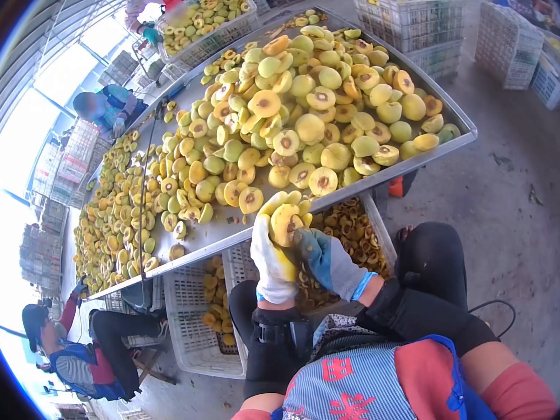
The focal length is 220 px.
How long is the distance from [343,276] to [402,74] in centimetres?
49.1

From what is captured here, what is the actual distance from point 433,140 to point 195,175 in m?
0.59

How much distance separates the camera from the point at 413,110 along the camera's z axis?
386mm

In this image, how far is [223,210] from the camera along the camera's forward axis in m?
0.57

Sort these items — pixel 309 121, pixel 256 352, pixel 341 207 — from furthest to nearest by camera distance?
pixel 341 207 → pixel 309 121 → pixel 256 352

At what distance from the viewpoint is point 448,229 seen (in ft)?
0.91

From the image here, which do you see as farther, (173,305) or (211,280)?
(211,280)

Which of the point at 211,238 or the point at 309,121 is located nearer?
the point at 309,121

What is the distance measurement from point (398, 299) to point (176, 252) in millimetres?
568

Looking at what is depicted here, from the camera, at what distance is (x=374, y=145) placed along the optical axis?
0.40 m

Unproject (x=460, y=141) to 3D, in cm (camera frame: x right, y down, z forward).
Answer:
(36.8, -14.2, 31.2)

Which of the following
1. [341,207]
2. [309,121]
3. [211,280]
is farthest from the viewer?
[211,280]

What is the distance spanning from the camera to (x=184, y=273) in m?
0.88

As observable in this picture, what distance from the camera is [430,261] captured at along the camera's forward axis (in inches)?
10.43

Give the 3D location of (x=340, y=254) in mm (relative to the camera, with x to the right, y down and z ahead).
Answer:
(93, 69, 318)

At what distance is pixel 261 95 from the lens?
430mm

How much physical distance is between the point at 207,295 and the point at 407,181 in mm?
971

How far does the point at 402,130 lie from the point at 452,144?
0.12m

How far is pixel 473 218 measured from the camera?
0.59 m

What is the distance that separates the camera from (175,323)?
2.335 ft

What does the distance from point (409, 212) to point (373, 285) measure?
58.1 cm

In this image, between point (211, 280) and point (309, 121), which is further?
point (211, 280)

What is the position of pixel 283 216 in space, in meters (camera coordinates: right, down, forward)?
(0.005, 0.010, 0.328)
